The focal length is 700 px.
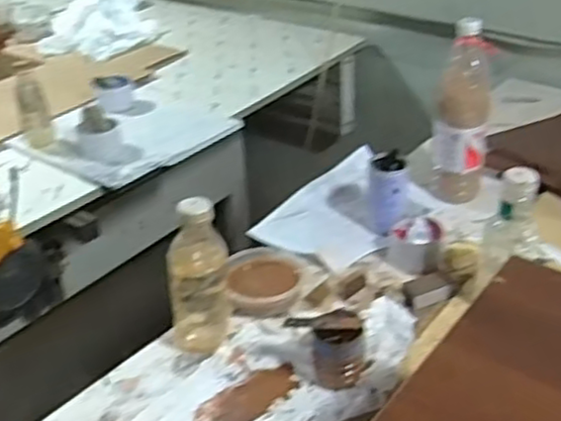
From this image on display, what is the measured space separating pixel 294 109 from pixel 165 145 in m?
0.576

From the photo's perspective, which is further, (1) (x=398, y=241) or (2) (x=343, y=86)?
(2) (x=343, y=86)

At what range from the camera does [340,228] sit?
3.867ft

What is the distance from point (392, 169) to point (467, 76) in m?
0.190

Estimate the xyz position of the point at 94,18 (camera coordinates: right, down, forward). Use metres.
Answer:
(-0.520, -0.536, 1.992)

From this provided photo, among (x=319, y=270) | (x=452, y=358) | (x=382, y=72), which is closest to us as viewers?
(x=452, y=358)

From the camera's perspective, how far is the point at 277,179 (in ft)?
7.698

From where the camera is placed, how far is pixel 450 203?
1.217m

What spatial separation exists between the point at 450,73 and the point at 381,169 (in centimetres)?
19.7

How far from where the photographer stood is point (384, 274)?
1.040 meters

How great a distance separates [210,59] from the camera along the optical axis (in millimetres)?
1815

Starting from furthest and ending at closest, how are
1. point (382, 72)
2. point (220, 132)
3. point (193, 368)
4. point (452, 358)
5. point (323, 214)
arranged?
point (382, 72) → point (220, 132) → point (323, 214) → point (193, 368) → point (452, 358)

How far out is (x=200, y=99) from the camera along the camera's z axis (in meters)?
1.620

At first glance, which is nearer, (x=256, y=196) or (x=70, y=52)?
(x=70, y=52)

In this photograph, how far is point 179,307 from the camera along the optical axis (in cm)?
89.7

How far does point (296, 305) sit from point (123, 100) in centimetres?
77.2

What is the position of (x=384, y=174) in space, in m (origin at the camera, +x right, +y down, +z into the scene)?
(0.162, -0.055, 1.081)

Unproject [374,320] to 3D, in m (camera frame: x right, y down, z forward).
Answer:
(0.127, 0.148, 0.931)

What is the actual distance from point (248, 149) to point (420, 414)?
73.62 inches

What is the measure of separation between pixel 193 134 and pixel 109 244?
745 millimetres

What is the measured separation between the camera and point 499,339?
562 mm

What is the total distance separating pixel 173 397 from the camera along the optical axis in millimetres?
848

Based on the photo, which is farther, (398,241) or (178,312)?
(398,241)
